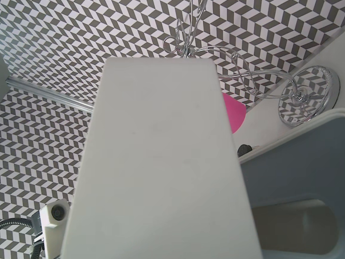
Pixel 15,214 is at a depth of 26.1in.
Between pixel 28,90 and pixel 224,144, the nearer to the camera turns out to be pixel 224,144.
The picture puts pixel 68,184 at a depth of 29.6in.
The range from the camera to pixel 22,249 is 25.7in.
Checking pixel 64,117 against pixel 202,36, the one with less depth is pixel 202,36.
